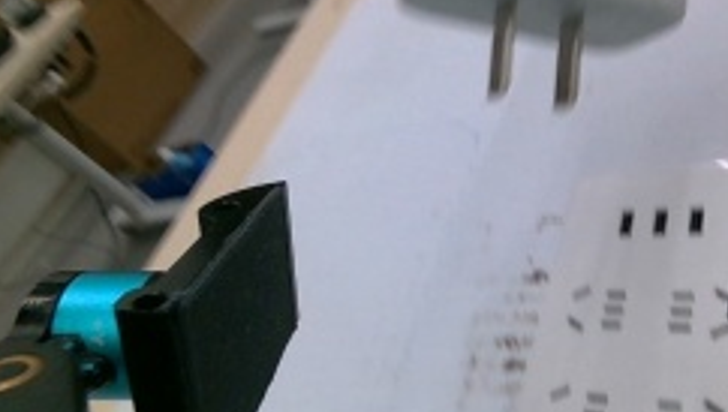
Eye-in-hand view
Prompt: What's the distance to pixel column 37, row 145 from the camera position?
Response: Roughly 1.82 m.

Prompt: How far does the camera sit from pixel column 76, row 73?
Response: Roughly 2.38 m.

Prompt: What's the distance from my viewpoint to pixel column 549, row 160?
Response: Roughly 0.35 m.

